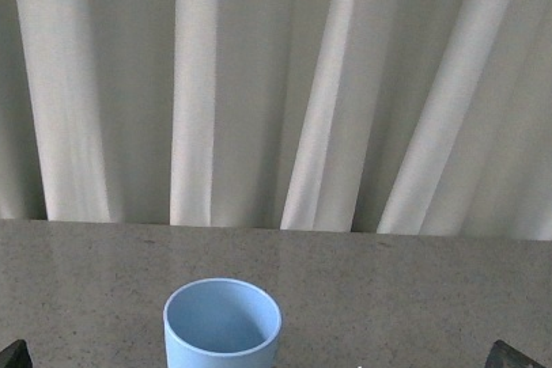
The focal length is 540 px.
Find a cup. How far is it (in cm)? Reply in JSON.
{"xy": [223, 359], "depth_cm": 32.8}
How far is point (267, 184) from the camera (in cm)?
67.2
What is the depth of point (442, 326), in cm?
51.9
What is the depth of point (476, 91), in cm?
56.1
